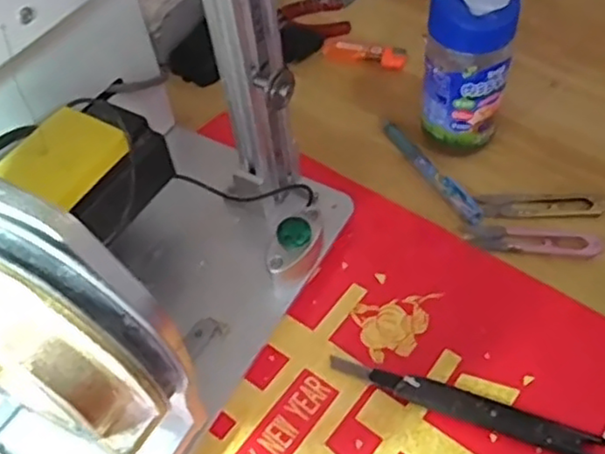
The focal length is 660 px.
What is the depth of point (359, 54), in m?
0.629
